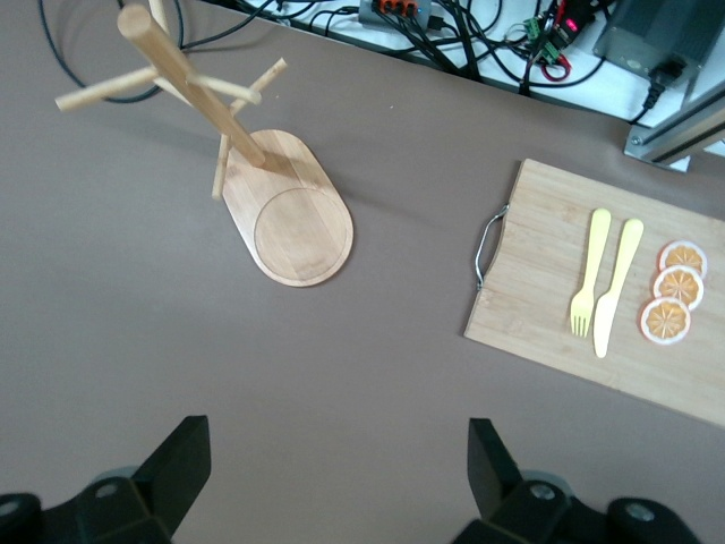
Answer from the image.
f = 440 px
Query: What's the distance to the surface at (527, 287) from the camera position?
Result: Its depth is about 0.540 m.
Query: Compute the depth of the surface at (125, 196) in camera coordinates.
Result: Somewhere near 0.591 m.
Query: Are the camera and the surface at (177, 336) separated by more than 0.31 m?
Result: Yes
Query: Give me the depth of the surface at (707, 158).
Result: Its depth is about 0.554 m.
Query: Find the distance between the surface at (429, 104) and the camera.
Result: Looks like 0.578 m.
